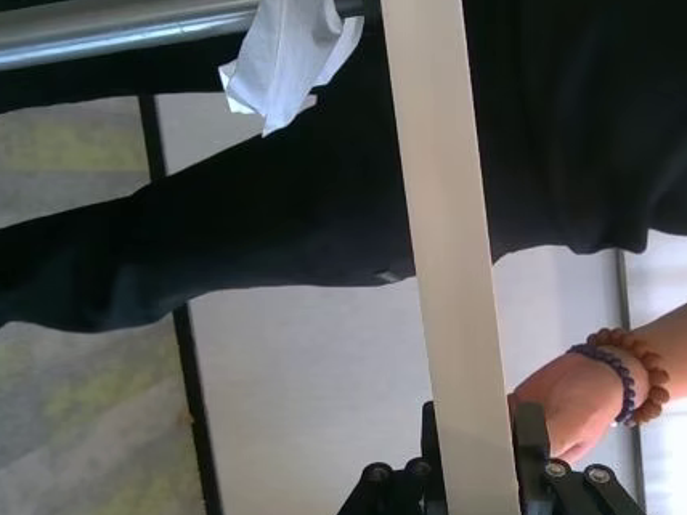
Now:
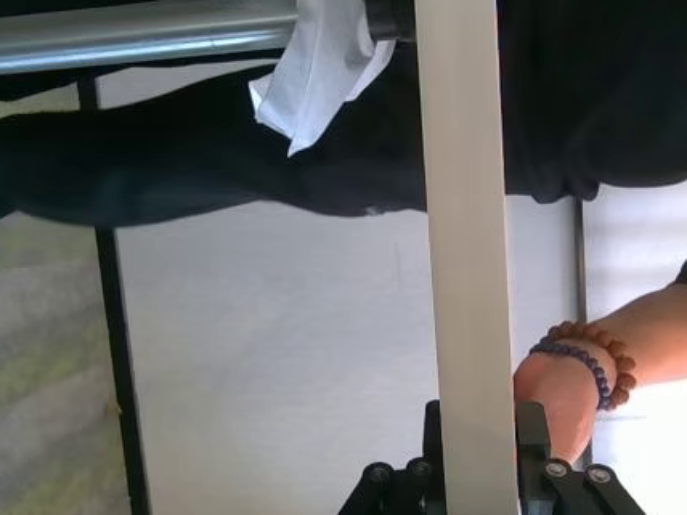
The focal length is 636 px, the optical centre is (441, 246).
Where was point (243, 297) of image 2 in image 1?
[300, 310]
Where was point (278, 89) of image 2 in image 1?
moved
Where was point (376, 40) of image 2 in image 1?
moved
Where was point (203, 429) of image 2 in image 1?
[268, 435]
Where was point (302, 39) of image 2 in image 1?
moved
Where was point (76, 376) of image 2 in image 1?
[151, 388]
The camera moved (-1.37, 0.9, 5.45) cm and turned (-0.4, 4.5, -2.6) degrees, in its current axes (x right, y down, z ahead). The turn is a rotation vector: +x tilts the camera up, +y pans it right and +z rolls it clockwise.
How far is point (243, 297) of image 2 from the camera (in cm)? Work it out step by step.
In image 1: (300, 310)
Lens distortion: small
With the camera's turn undone = (300, 310) rotated by (0.4, -4.5, 2.6) degrees = (244, 299)
Disparity in y = 299 - 297 = 2 px, too small to triangulate
Estimated depth: about 130.6 cm
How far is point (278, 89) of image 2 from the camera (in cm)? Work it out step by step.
In image 1: it moved, so can't triangulate
Estimated depth: about 31.1 cm
